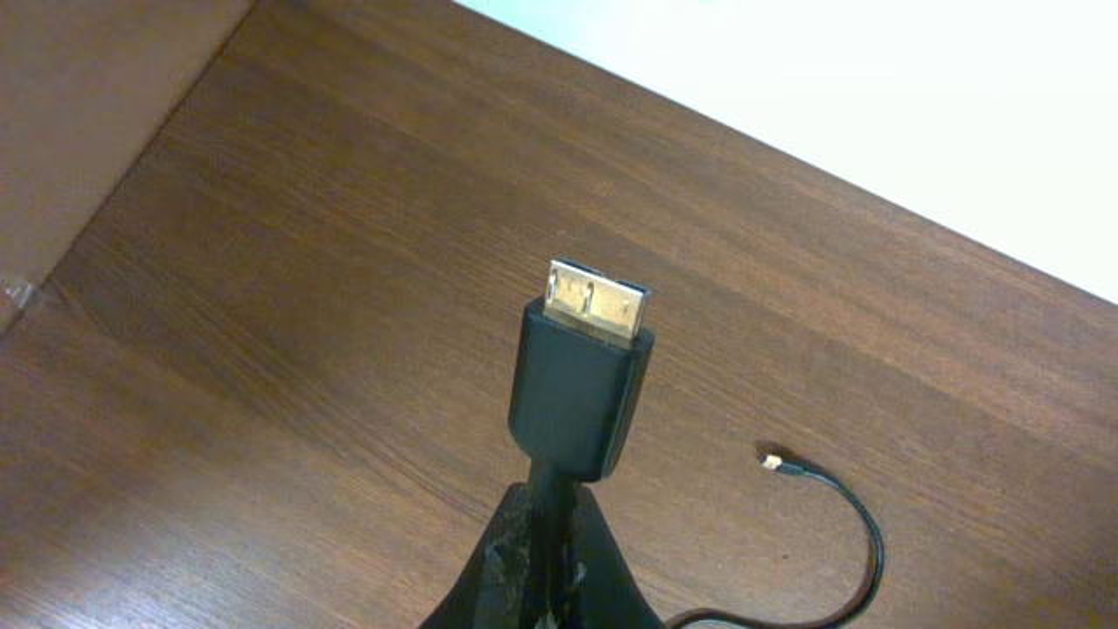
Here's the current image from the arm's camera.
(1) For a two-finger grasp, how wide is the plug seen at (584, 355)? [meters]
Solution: About 0.018 m across.
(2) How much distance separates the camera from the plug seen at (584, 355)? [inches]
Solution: Roughly 3.1 in.
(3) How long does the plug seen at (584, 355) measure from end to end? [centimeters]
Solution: 2.9 cm end to end.
